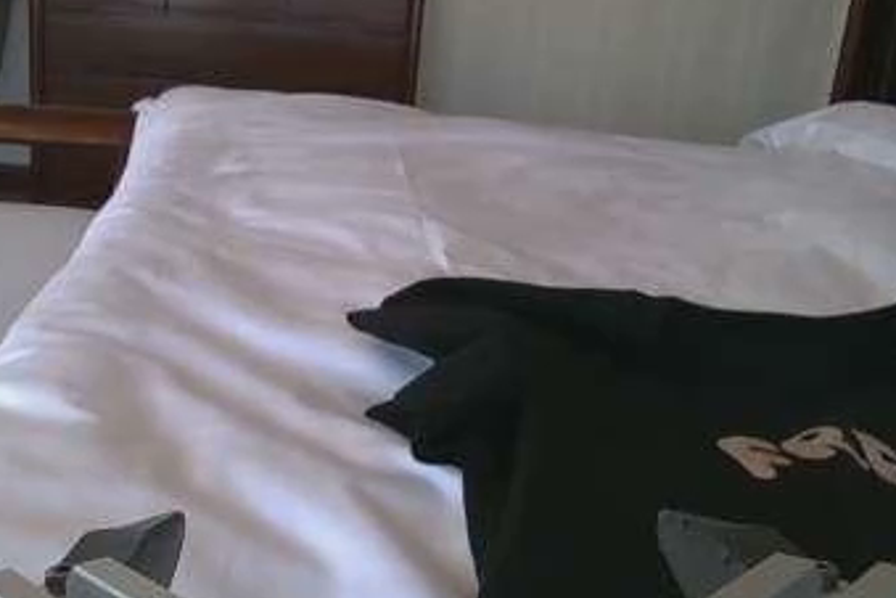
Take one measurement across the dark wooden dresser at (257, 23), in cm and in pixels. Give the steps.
Actual size ~ 112.2 cm
Opposite edges: (33, 17), (419, 28)
Apparent size = sqrt((419 - 33)**2 + (28 - 17)**2) = 386 px
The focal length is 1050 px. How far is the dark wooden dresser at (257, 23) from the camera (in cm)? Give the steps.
Depth = focal length * actual size / apparent size = 1050 * 112.2 / 386 = 305.2 cm
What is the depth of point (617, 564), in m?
0.40
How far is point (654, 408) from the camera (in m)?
0.57
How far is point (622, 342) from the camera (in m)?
0.62
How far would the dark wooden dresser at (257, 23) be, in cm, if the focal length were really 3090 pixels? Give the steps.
Depth = focal length * actual size / apparent size = 3090 * 112.2 / 386 = 898.2 cm
